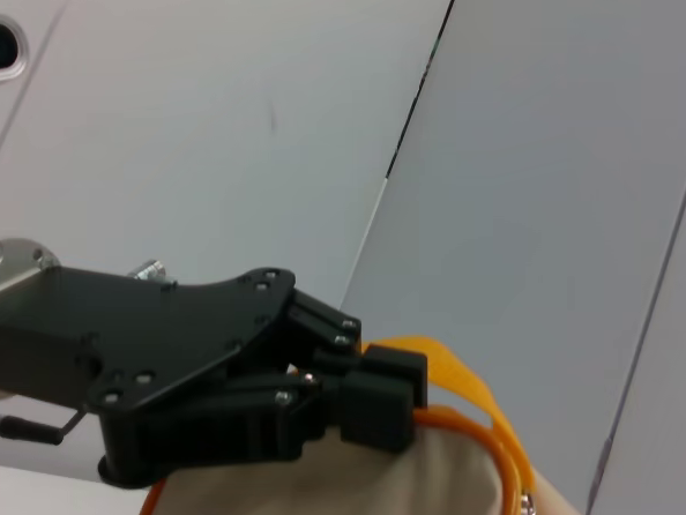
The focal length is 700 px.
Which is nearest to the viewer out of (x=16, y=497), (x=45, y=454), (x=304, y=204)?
(x=16, y=497)

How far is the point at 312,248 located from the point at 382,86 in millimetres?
222

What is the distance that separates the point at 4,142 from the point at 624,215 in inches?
21.83

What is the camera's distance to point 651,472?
0.51m

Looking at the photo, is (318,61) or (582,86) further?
(318,61)

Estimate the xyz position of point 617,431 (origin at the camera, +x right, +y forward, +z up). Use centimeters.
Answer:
(21.0, 53.6, -13.3)

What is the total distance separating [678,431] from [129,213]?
535 mm

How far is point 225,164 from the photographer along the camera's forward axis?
771 millimetres

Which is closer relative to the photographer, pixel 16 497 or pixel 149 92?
pixel 16 497

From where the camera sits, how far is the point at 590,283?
597 millimetres

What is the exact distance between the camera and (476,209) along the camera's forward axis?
2.421 ft

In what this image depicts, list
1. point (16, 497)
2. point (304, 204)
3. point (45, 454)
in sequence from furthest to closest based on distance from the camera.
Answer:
point (304, 204)
point (45, 454)
point (16, 497)

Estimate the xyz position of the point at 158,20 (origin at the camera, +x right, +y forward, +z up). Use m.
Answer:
(-0.184, 0.709, 0.238)

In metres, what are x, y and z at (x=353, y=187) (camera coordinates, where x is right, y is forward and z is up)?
(0.014, 0.869, 0.087)

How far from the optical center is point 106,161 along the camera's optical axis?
0.70m

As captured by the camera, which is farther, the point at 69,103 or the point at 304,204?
the point at 304,204

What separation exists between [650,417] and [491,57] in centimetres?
45.0

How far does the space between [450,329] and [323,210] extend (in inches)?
9.20

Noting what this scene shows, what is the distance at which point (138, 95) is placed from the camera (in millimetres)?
708

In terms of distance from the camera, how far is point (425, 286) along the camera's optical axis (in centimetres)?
76.0

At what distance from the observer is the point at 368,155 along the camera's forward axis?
0.87 metres

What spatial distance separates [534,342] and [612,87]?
0.25 m

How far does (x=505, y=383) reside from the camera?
63.2cm
